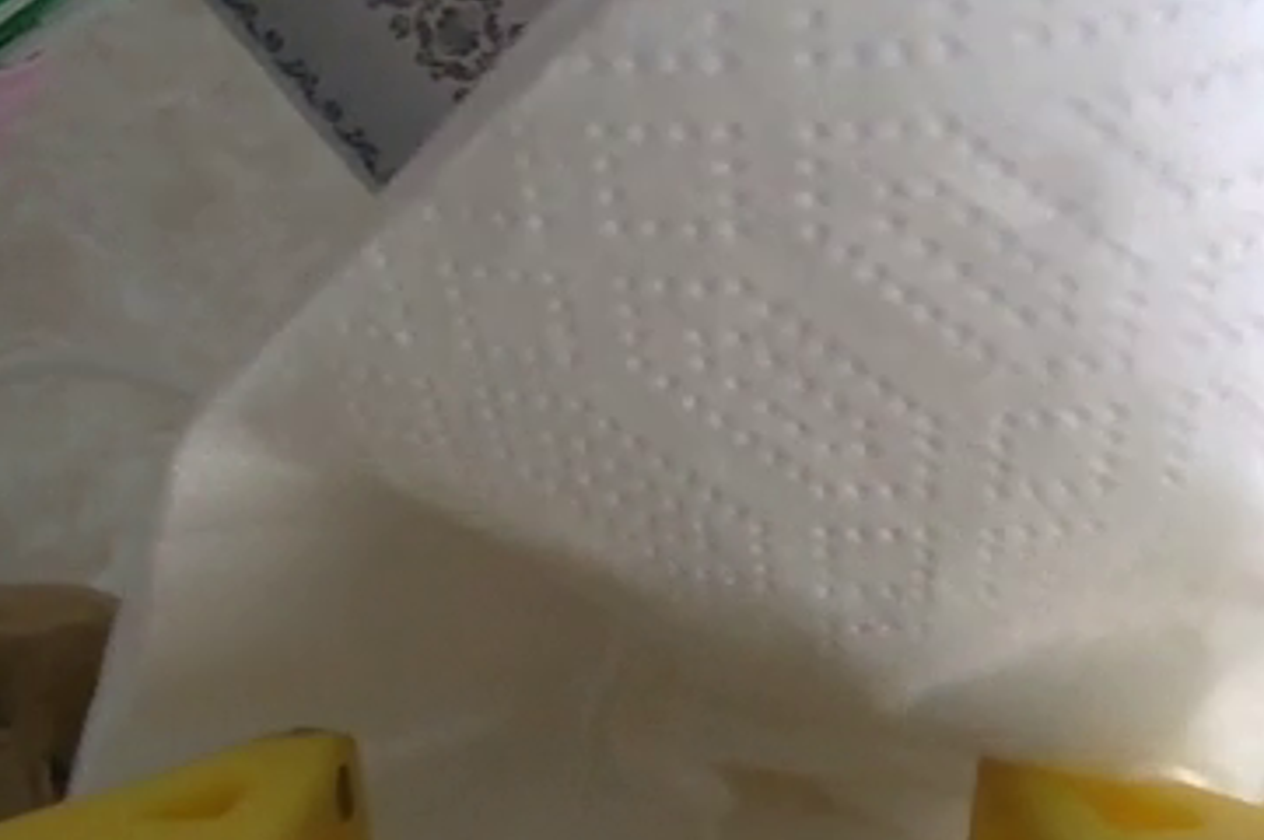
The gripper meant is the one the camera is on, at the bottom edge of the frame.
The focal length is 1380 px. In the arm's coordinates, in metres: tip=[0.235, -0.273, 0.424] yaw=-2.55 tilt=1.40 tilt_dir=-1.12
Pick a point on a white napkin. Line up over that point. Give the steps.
White napkin: pixel (964, 257)
Where the gripper would land: (671, 804)
Gap right in the picture: about -0.015 m, ignoring height (the point only appears right of the landing spot because of the viewpoint)
Gap up in the picture: about 0.006 m
Picture right, in the arm's axes = (cos(yaw), sin(yaw)) = (cos(-2.55), sin(-2.55)) = (-0.830, -0.558)
Picture up, in the arm's axes = (-sin(yaw), cos(yaw)) = (0.558, -0.830)
Move = gap right * picture right + gap up * picture up = -0.015 * (-0.830, -0.558) + 0.006 * (0.558, -0.830) = (0.016, 0.003) m
New position = tip + move = (0.235, -0.273) + (0.016, 0.003) = (0.251, -0.270) m
Distance to move = sqrt(0.016^2 + 0.003^2) = 0.016 m
Already lined up (within 0.02 m)? 0.016 < 0.02, so yes
